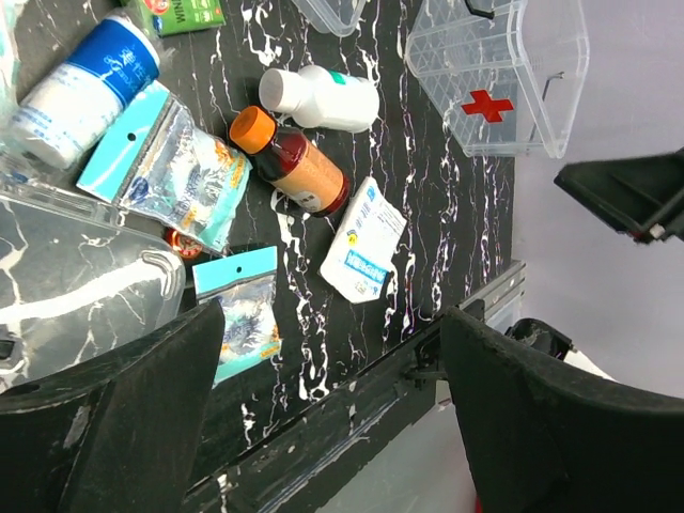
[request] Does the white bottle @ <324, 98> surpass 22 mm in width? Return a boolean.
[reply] true
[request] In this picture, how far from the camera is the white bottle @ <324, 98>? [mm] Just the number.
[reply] 310
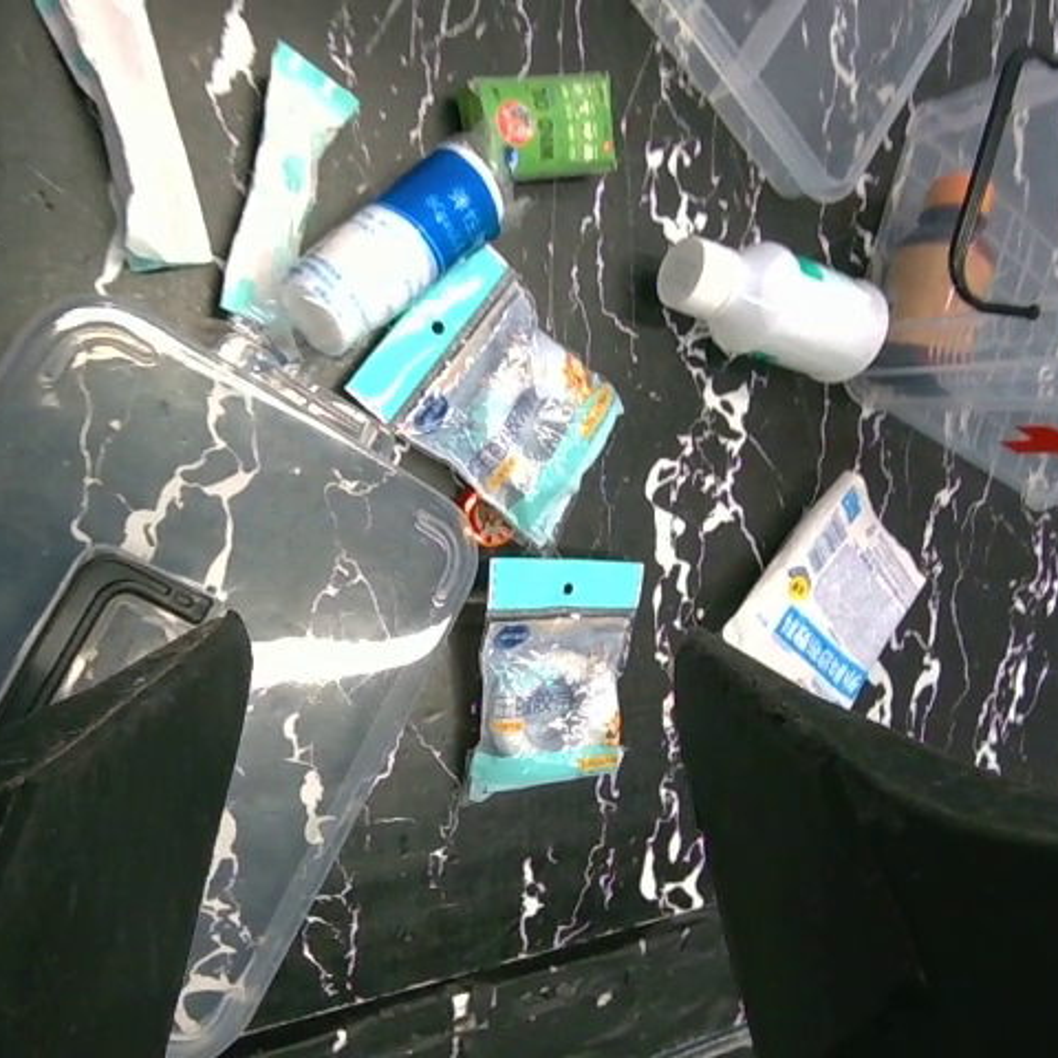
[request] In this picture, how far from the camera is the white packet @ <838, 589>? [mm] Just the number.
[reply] 412
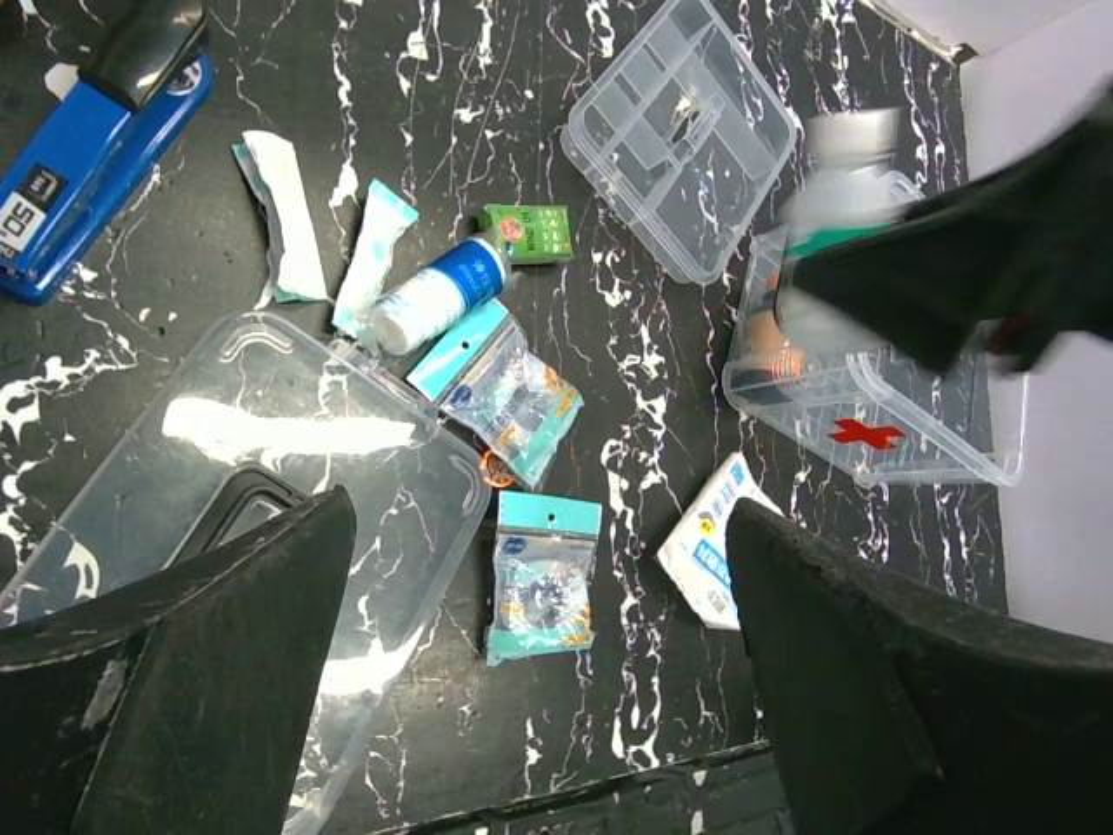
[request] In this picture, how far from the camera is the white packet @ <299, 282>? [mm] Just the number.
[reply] 346
